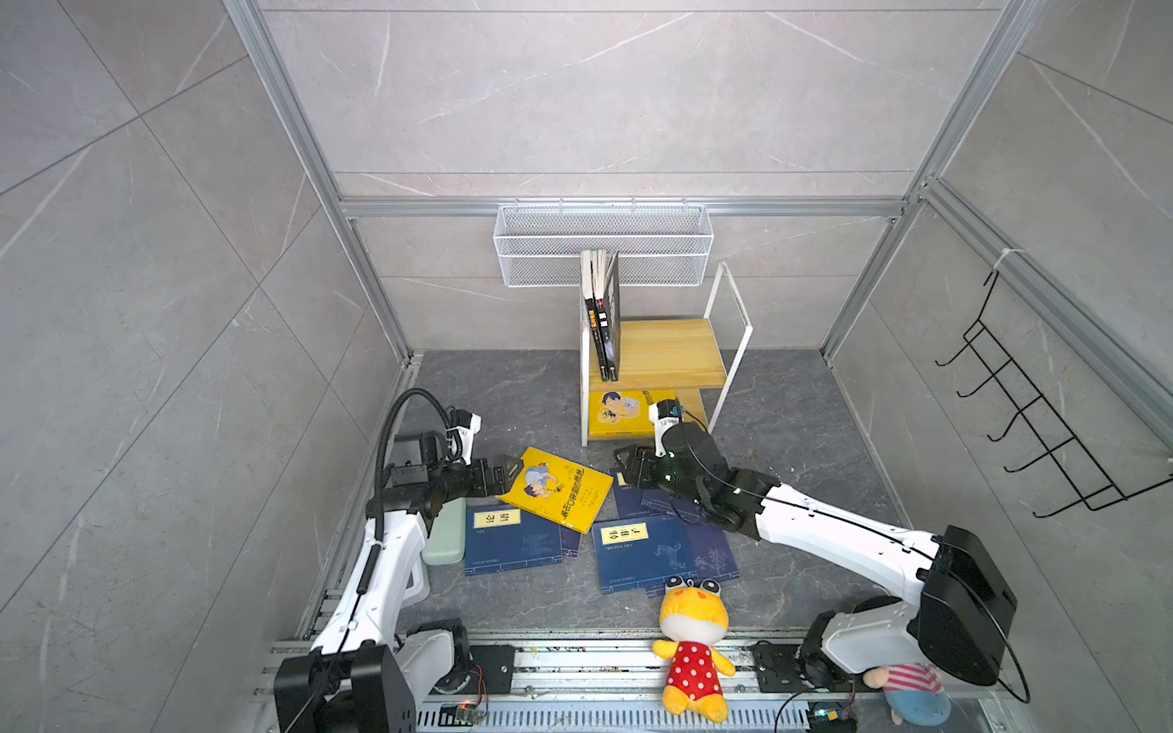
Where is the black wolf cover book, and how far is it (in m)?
(615, 349), 0.839 m
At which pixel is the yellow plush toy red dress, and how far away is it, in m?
(694, 614), 0.736 m
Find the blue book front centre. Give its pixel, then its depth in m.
(640, 554), 0.867 m
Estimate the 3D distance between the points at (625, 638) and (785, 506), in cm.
43.7
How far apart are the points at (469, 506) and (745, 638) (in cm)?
58.8
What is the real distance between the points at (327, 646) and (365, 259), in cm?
86.1
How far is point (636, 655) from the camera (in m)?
0.77
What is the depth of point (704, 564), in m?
0.86
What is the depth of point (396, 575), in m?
0.49
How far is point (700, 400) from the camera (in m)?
1.09
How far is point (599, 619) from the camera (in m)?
0.81
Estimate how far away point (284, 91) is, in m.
0.77
